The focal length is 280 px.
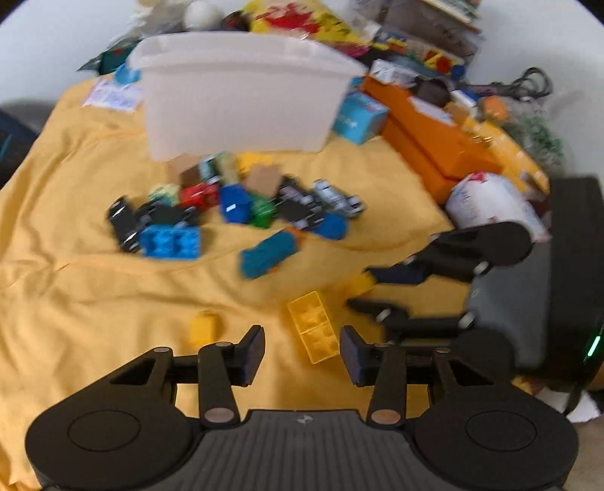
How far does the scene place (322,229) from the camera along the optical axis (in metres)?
0.28

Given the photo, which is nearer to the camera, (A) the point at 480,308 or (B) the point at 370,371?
(B) the point at 370,371

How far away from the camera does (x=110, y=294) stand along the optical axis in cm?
19.2

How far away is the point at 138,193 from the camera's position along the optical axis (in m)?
0.26

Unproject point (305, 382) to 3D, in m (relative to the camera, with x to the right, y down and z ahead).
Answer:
(0.003, 0.083, 0.194)

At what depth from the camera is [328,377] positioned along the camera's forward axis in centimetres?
20.0

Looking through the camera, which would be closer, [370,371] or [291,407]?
[370,371]

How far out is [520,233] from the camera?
150mm

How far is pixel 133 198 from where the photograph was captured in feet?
0.82

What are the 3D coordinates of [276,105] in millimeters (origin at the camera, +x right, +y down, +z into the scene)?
(-29, -191, 289)

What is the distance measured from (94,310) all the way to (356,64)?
1.266 ft

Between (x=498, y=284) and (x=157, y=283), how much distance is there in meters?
0.25

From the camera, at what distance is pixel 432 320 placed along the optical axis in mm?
161

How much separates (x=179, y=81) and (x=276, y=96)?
0.368ft

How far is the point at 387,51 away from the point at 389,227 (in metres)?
0.47

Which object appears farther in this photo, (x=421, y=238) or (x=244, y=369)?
(x=421, y=238)

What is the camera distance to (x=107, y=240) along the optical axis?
0.22 m

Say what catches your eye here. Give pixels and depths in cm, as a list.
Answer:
- long yellow brick [313, 327]: 19.9 cm
